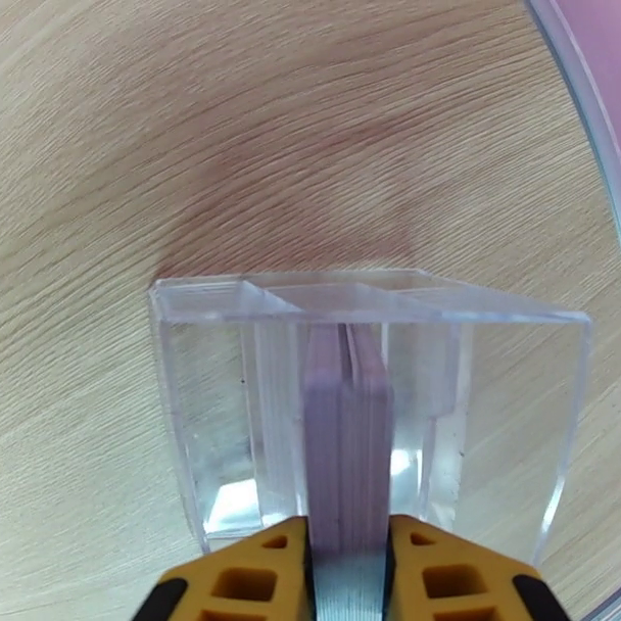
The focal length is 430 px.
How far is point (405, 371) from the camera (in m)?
0.159
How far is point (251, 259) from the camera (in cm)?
14.1
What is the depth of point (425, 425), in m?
0.166
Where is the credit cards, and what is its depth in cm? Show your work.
Pixel: (345, 430)
Edges: (305, 472), (389, 472)
Apparent size = 389 - 305 = 84 px
True size ≈ 1.4 cm
Depth = focal length × true size / apparent size = 430 × 1.4 / 84 = 7.2 cm
